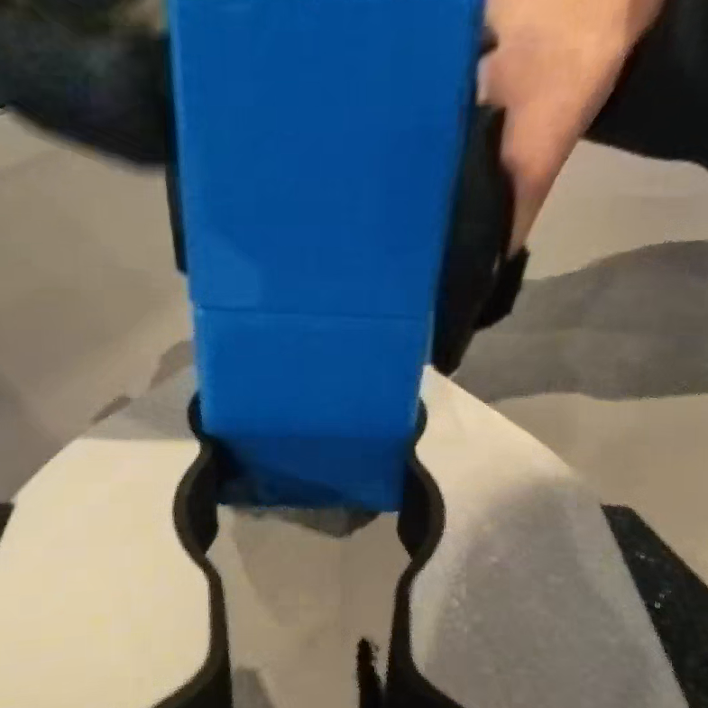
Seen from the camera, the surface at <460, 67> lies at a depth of 80 millimeters.
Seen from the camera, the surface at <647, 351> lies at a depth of 311 millimeters.
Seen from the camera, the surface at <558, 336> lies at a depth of 318 millimeters.
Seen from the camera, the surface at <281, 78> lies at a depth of 79 millimeters.
